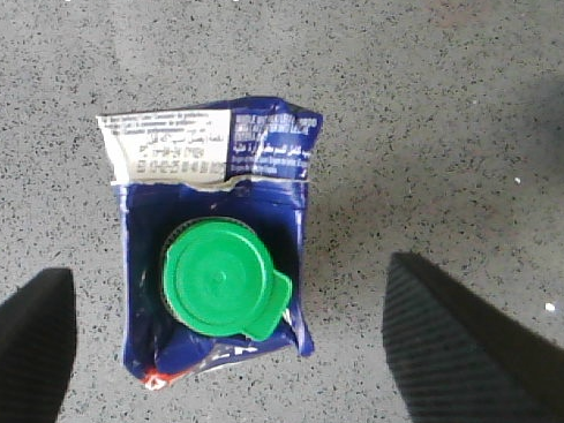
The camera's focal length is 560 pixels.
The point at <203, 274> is 197 mm above the counter.
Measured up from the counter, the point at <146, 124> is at 204 mm.
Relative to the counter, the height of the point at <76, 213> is 0 mm.
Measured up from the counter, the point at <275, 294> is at 199 mm.
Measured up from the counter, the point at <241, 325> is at 197 mm.
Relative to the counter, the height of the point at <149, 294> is 188 mm.
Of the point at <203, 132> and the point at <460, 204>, the point at <460, 204> is lower.
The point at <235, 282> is 198 mm above the counter.
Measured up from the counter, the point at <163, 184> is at 200 mm.
